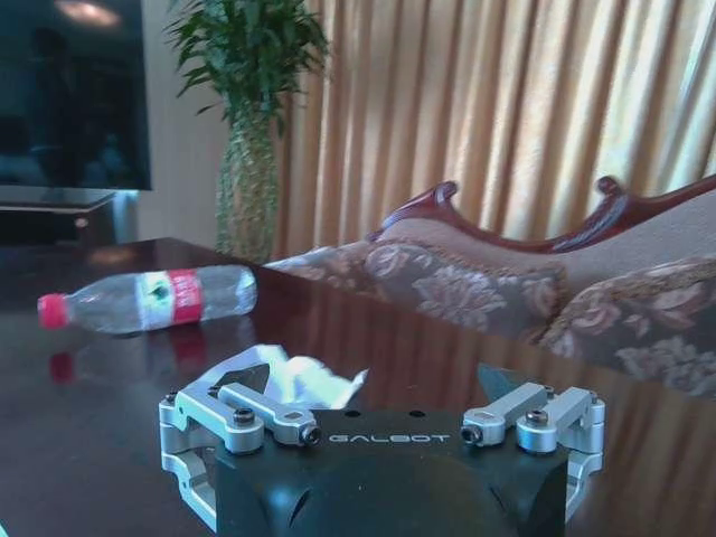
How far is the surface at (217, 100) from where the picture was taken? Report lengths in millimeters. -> 2839 mm.
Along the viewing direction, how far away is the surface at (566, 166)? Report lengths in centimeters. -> 197.5 cm.
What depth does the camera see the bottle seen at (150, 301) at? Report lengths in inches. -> 17.5 in.
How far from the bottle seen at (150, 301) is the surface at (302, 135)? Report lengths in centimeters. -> 248.7 cm.
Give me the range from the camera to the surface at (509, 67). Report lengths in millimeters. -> 2030 mm.
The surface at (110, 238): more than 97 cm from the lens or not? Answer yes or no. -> Yes.
